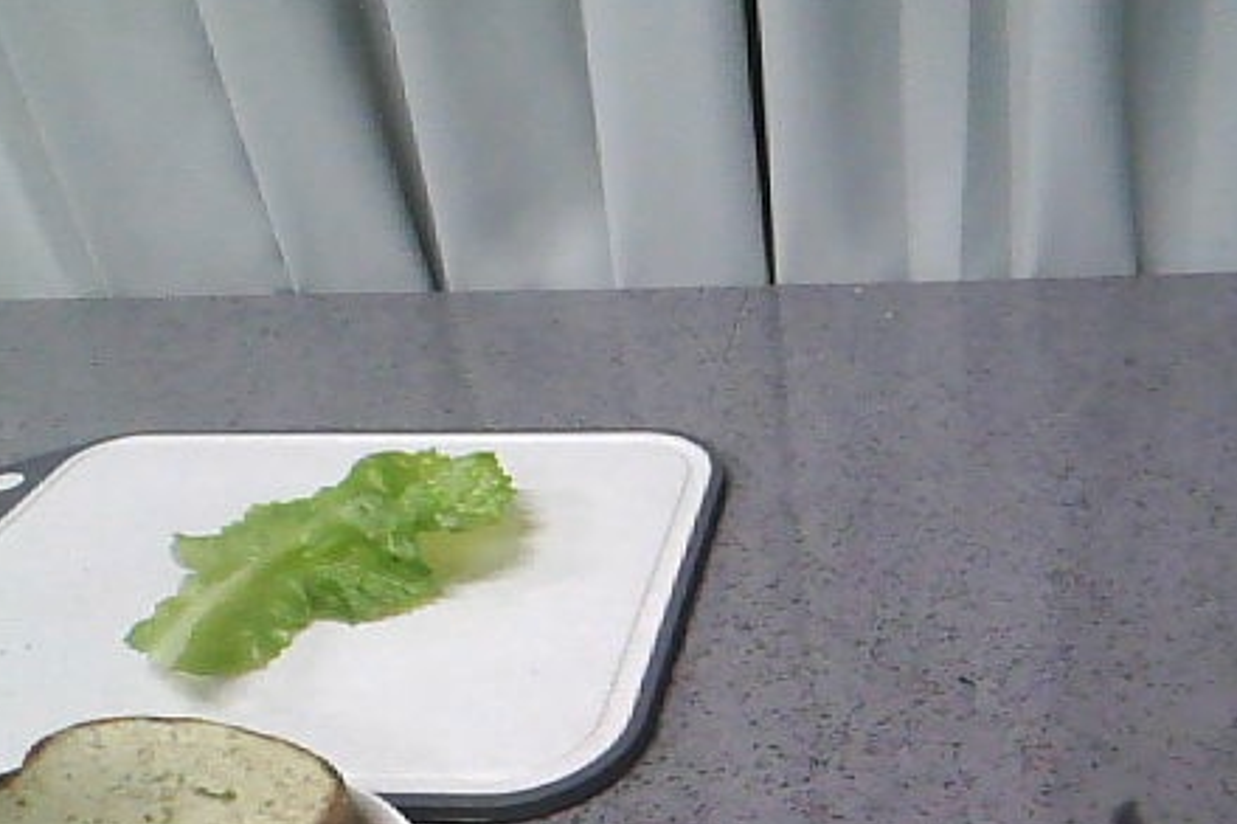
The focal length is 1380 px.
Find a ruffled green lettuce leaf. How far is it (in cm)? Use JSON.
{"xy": [330, 552], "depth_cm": 52.9}
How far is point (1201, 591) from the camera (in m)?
0.511
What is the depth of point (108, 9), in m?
0.726
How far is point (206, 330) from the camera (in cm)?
77.6
